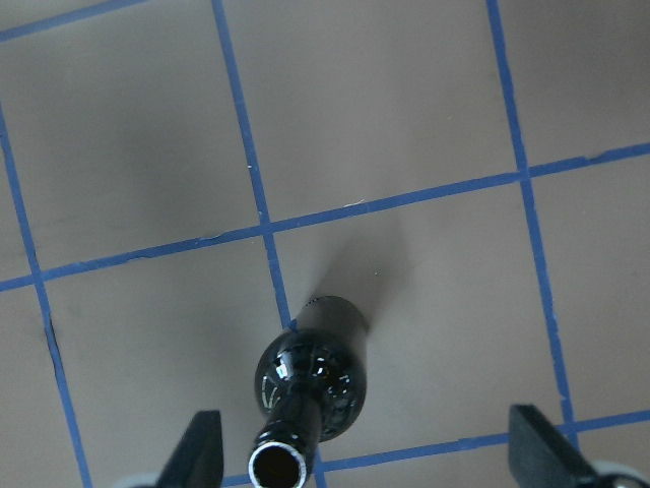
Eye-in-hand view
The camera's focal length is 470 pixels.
(1) Would you say the spot at pixel <17, 439> lies more than 220 millimeters from where the camera is?
[A] No
[B] Yes
Solution: [B]
(2) Say the depth of the spot at pixel <181, 93>.
[A] 244 millimeters
[B] 445 millimeters
[C] 812 millimeters
Solution: [B]
(3) Which object lies further away from the lens, the spot at pixel <327, 233> or the spot at pixel <514, 454>?
[A] the spot at pixel <327, 233>
[B] the spot at pixel <514, 454>
Solution: [A]
(4) Between the spot at pixel <17, 439> and the spot at pixel <35, 468>, how far is it?
[A] 35 millimeters
[B] 53 millimeters
Solution: [A]
(5) Need depth of the spot at pixel <190, 277> from the camera.
[A] 878 millimeters
[B] 456 millimeters
Solution: [B]
